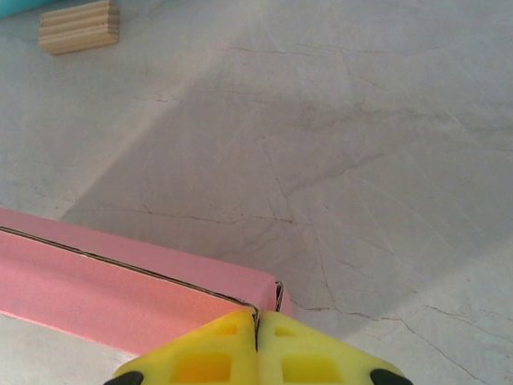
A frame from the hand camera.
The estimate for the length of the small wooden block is 6.3 cm.
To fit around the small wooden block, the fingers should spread 3.1 cm.
